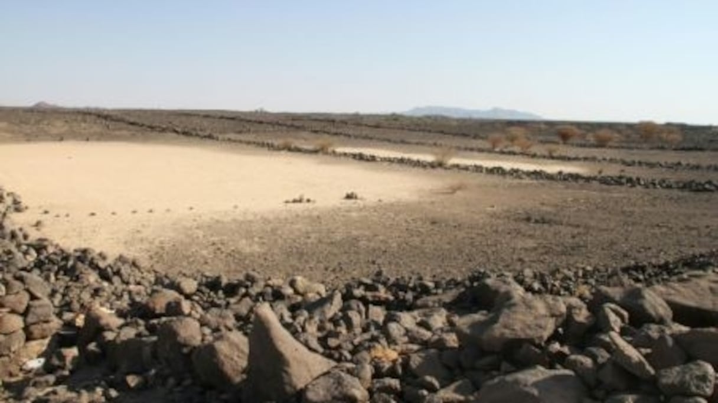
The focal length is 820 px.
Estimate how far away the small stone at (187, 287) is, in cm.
925.0
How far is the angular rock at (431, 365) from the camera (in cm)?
562.9
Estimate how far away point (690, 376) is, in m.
4.656
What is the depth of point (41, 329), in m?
7.520
